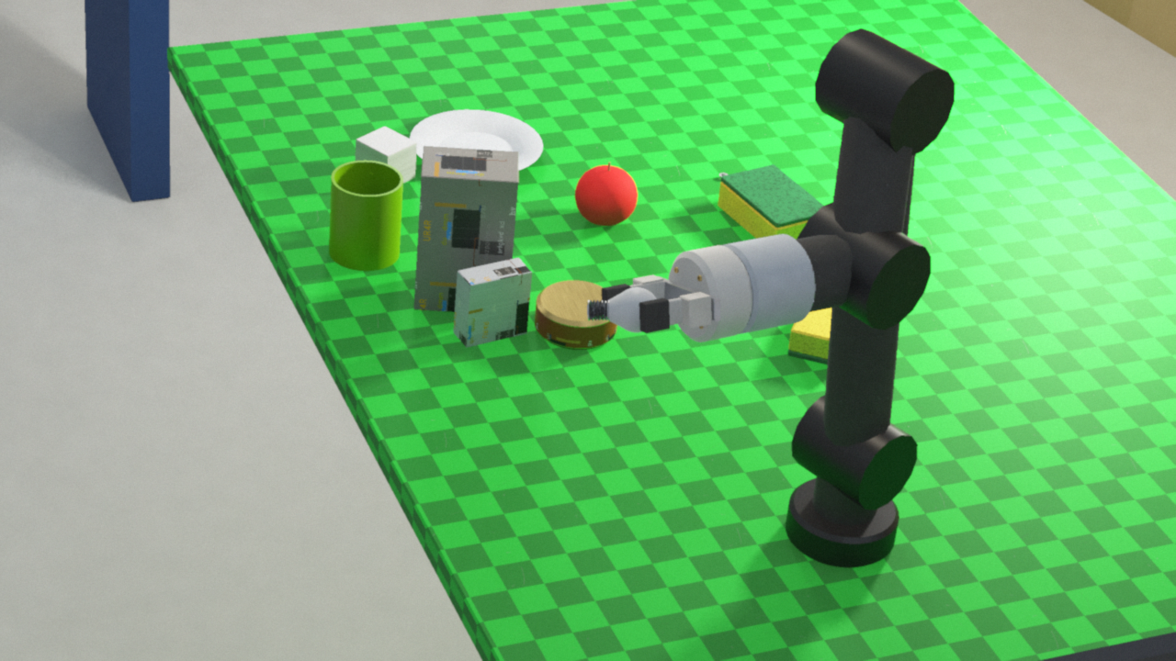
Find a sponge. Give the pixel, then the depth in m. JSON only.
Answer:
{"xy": [766, 202], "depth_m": 2.844}

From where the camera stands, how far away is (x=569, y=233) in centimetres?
282.9

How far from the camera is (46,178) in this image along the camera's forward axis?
4.627 meters

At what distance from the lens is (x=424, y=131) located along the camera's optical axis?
2.966 m

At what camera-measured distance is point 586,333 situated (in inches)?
103.33

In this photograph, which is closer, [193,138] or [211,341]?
[211,341]

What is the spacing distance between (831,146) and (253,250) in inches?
66.27

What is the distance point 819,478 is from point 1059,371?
42.6 cm

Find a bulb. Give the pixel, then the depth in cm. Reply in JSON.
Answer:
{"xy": [620, 308], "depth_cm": 201.0}

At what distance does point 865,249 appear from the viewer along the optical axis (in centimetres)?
209.2

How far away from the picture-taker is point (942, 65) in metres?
3.243

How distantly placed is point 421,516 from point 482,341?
0.967 ft

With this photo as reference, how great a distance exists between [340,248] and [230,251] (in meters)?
1.789

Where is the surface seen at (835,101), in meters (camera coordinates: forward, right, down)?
(2.119, 0.202, -0.187)

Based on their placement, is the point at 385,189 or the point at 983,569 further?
the point at 385,189

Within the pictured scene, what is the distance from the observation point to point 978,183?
3.000 m

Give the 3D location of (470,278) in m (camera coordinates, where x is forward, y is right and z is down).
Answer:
(2.593, -0.117, -0.052)

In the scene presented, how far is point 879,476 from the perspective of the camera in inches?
91.66

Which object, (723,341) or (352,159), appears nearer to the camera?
(723,341)
